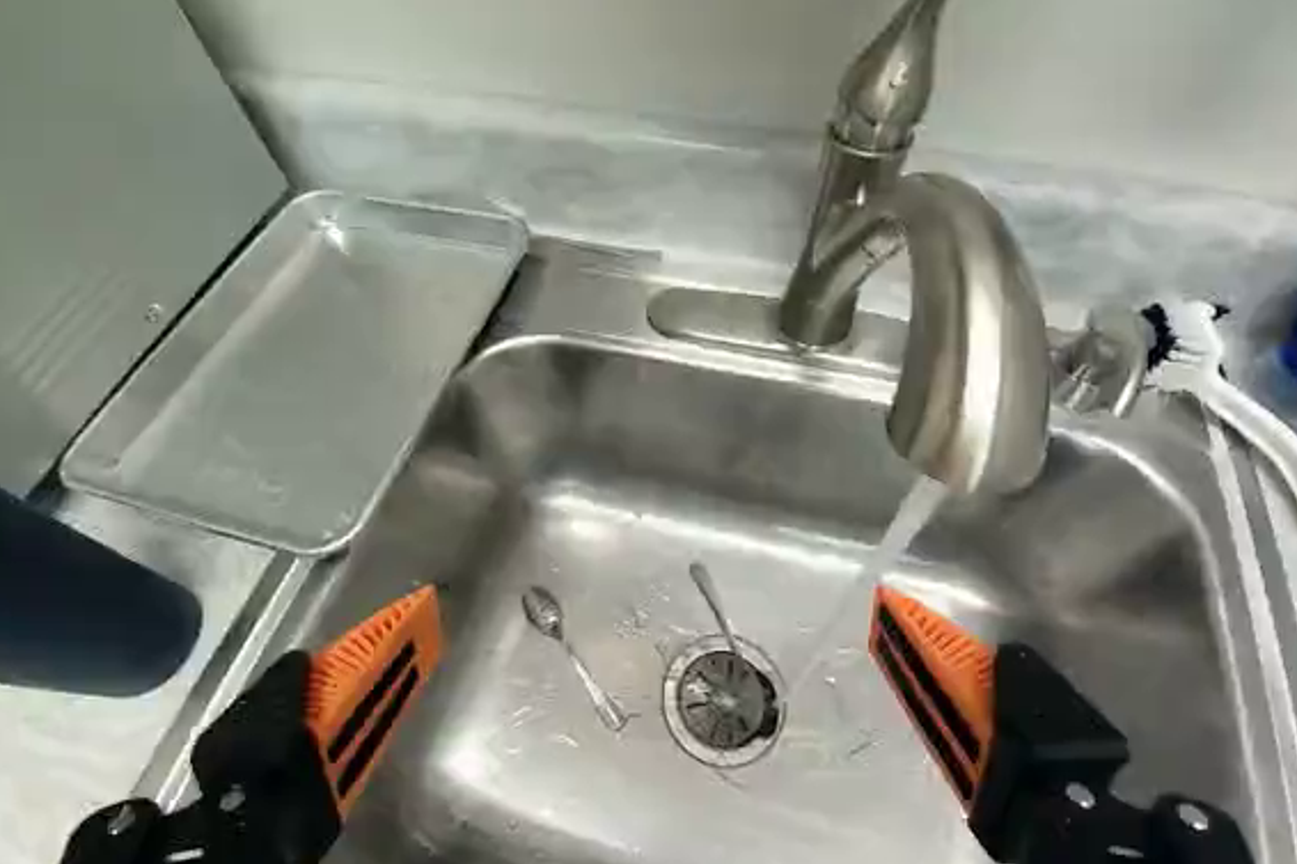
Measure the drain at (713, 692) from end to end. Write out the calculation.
Real size ≈ 11.0 cm
Edge pixels: (678, 657), (767, 746)
Size in the image = √((767 − 678)² + (746 − 657)²) = 126 px
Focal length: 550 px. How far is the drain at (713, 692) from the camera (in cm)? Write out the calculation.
Depth = focal length × real size / size in the image = 550 × 11.0 / 126 = 48.0 cm
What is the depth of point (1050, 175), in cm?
37.5
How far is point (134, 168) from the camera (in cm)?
36.8
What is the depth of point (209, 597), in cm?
34.6
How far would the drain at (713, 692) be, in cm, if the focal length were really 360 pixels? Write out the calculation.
Depth = focal length × real size / size in the image = 360 × 11.0 / 126 = 31.4 cm
